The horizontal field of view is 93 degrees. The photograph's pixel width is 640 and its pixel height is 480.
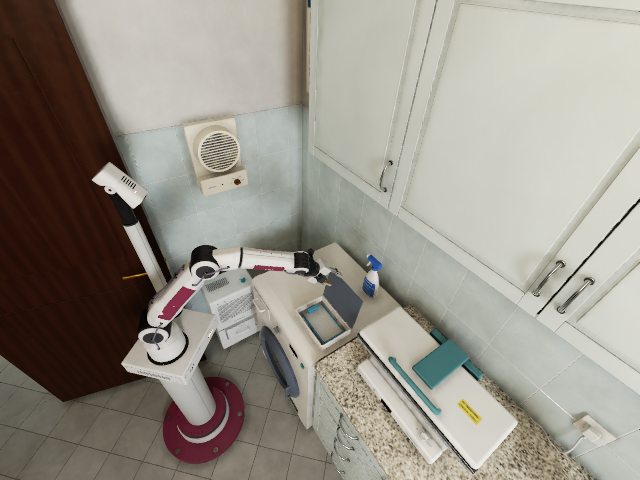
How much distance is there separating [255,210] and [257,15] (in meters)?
1.051

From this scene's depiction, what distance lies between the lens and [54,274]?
135.2 cm

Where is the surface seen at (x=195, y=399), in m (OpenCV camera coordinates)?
(-0.641, 0.821, 1.562)

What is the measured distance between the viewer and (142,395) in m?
1.996

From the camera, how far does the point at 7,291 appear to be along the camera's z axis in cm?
132.7

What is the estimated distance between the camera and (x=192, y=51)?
1320 mm

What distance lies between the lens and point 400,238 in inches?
57.10

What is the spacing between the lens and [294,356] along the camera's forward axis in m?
1.470

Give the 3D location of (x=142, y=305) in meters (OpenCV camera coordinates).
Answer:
(-0.959, 0.354, 1.640)

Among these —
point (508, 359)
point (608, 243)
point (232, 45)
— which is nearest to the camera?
point (608, 243)

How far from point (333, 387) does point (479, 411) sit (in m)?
0.529

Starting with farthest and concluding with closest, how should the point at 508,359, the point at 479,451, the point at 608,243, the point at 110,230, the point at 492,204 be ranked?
the point at 110,230, the point at 508,359, the point at 479,451, the point at 492,204, the point at 608,243

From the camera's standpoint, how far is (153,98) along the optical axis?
1.339 meters

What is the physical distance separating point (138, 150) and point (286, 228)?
110.2 centimetres

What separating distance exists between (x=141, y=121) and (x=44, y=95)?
42.4 centimetres

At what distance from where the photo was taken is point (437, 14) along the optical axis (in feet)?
2.248

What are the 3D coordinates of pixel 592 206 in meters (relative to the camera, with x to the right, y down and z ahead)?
(0.516, -0.063, 0.575)

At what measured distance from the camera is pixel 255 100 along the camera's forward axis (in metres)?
1.599

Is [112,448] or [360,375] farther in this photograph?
[112,448]

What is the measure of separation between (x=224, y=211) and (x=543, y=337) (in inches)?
65.92

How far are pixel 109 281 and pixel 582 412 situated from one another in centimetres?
198.0

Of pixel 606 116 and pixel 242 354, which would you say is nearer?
pixel 606 116

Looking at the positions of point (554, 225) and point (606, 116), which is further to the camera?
point (554, 225)
